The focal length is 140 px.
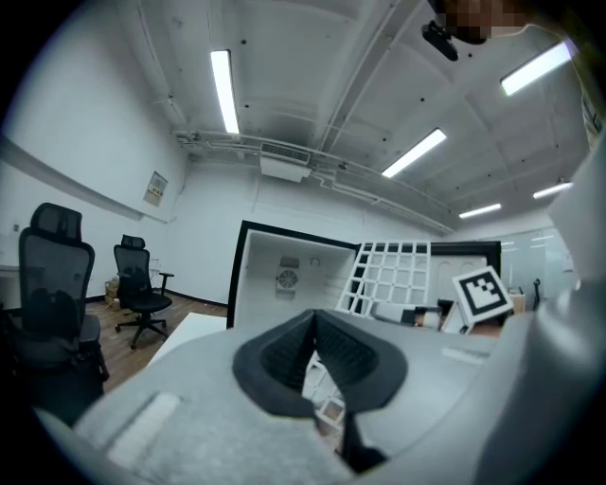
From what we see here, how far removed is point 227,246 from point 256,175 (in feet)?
5.808

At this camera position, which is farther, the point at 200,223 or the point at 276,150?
the point at 200,223

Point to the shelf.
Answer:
(393,274)

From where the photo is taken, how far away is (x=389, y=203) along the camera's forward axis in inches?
131.40

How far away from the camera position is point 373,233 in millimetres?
3671

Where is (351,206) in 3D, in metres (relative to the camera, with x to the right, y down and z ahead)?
(1.171, -0.892, 3.574)

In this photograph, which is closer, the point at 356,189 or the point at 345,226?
the point at 356,189

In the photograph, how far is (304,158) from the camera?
2.513 metres

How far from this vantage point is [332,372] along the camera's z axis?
0.258ft

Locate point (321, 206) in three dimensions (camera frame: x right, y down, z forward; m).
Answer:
(0.357, -0.856, 3.400)

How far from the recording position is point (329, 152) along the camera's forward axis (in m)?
2.882

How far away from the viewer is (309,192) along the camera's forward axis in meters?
3.356

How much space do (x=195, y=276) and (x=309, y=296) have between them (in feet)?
10.598

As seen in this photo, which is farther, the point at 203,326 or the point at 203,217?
the point at 203,217

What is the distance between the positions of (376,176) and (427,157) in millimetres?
1334

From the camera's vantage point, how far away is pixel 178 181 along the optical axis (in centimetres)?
249.8

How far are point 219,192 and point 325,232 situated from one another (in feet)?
8.733

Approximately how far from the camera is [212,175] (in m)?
2.880
